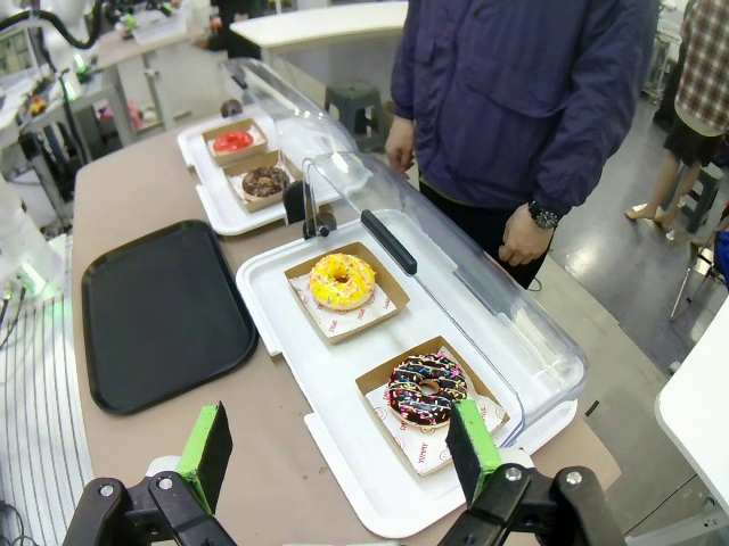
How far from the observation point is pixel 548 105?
21.17 inches

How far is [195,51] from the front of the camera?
2.925m

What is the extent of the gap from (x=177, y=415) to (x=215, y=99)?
3.071 metres

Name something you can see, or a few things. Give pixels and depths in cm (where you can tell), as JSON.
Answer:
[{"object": "red-glazed ring donut", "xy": [234, 141]}, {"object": "black tray", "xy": [161, 311], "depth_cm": 59.1}, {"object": "sprinkled chocolate donut", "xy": [427, 390], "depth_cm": 46.3}]

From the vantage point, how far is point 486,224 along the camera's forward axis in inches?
32.30

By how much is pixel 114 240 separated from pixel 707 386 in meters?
1.083

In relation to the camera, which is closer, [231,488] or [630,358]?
[231,488]

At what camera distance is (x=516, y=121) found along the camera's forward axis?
580 mm

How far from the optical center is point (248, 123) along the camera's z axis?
3.087 feet

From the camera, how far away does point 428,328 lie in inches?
22.03

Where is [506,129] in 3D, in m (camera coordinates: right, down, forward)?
(0.223, -0.241, 0.599)

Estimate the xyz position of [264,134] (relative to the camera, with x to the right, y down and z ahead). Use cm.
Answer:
(-22.9, -33.4, 88.5)

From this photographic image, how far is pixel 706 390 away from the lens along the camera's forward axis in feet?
1.541

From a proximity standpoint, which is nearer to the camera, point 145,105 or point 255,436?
point 255,436

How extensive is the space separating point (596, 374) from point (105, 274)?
1615 mm

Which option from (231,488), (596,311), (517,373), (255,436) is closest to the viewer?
(517,373)

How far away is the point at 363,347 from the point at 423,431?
141 mm

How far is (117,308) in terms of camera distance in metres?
0.593
